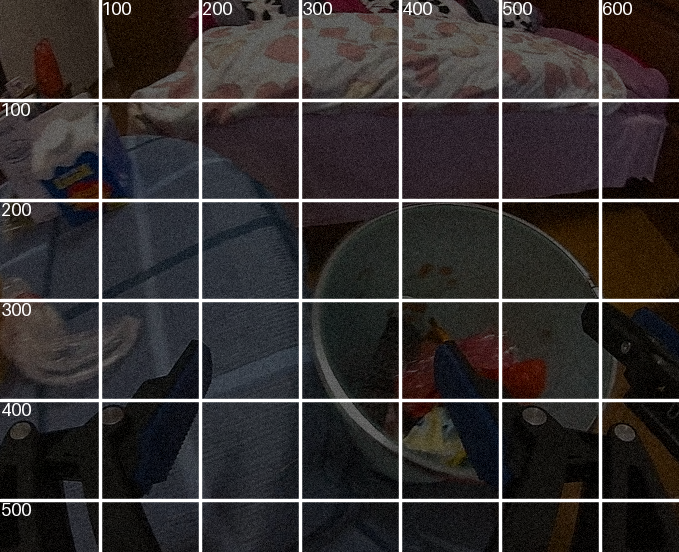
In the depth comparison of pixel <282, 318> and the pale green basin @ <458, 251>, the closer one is pixel <282, 318>.
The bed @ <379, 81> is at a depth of 65.5cm.
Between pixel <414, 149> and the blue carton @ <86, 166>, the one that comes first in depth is the blue carton @ <86, 166>.
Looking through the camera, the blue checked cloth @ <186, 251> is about 23.2cm away.
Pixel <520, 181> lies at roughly 94.7cm from the camera.
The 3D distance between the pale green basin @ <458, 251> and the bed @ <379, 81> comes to 51.7cm.
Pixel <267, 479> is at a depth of 14.2cm.
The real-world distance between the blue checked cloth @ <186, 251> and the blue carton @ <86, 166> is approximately 13.0cm.
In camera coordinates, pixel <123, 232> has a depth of 25.3cm.
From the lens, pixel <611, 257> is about 103.2cm away.
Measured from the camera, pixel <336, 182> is 80.6cm away.
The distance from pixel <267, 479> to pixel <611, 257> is 139.5cm.
